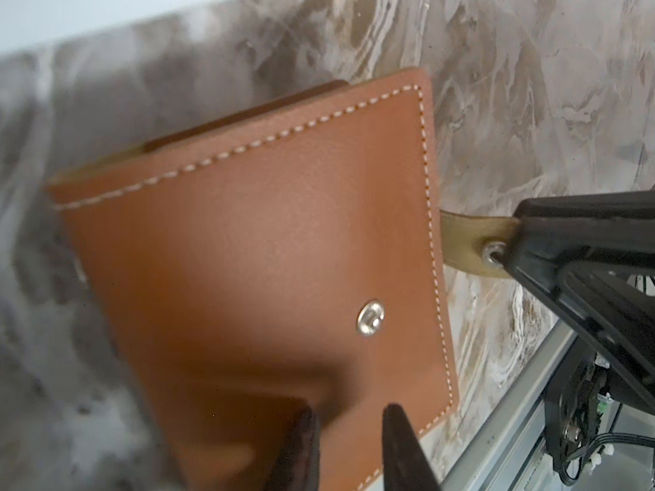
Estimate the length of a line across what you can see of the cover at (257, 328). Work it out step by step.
Actual span: about 7.6 cm
Edge pixels: (132, 370), (442, 267)
Span in pixels = sqrt((442 - 132)^2 + (370 - 267)^2) = 327 px
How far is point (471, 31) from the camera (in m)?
0.166
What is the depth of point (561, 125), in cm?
24.2
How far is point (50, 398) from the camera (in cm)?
7.7
